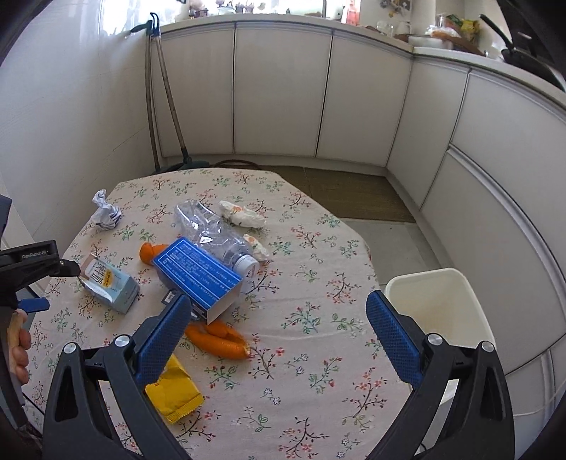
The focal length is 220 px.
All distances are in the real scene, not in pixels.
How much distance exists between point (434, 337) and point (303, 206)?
391 mm

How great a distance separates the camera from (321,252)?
1.147ft

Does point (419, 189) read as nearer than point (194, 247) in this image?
No

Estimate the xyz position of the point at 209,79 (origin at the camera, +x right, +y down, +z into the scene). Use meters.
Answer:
(-0.295, -0.660, 0.723)

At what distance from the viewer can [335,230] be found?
397 millimetres

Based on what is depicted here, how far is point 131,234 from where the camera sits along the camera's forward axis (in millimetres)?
341

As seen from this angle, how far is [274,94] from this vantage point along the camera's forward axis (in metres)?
0.799

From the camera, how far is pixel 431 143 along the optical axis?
2.142 feet

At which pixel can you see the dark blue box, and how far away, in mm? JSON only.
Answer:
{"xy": [198, 276], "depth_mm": 236}

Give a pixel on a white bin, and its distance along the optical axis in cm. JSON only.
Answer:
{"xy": [438, 307], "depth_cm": 37.0}

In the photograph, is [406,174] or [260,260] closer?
[260,260]

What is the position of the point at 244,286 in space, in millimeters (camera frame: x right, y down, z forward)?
(-48, 73, 295)

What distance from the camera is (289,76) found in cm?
74.1

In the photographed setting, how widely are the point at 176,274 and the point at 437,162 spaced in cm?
88.9

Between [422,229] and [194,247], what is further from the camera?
[422,229]

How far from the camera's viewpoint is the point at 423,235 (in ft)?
2.599

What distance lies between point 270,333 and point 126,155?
2.743 feet

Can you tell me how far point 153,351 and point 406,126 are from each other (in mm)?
1128

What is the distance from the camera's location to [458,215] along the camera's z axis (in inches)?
21.40
